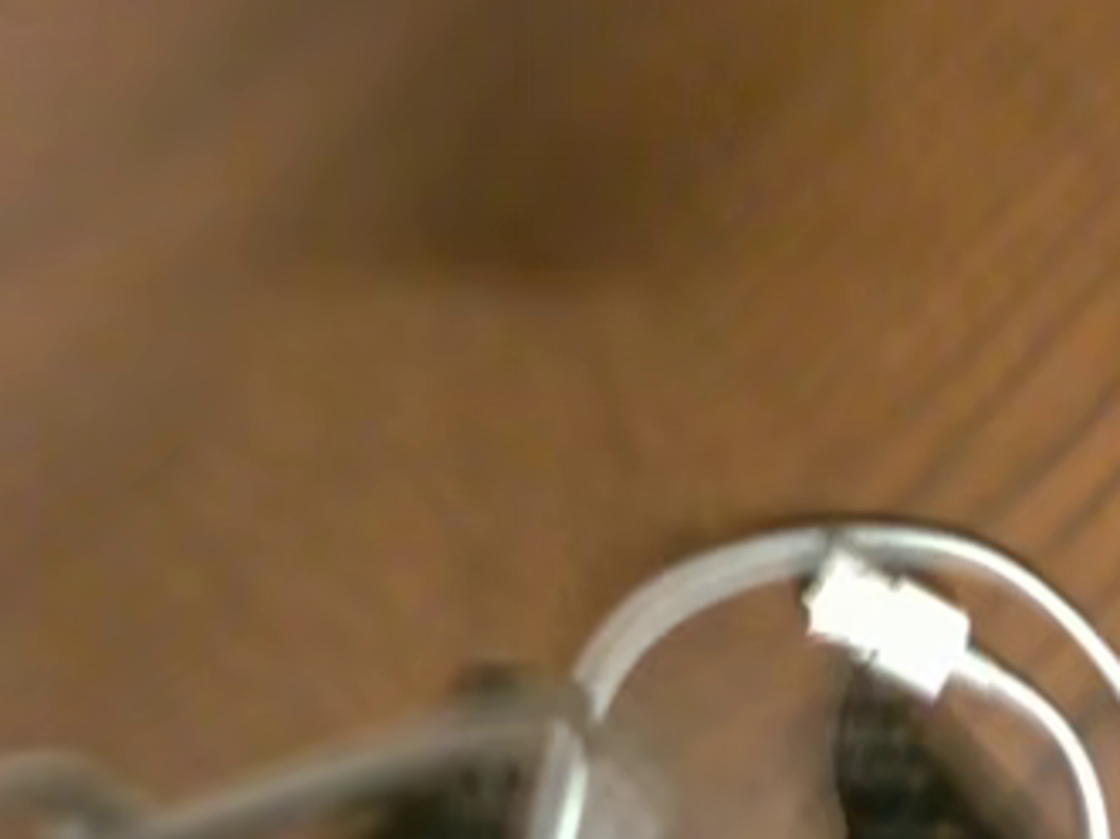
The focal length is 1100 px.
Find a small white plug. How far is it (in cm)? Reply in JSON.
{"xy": [878, 614], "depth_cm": 20.1}
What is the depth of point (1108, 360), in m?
0.205
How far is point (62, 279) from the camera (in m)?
0.218
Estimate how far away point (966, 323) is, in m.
0.207
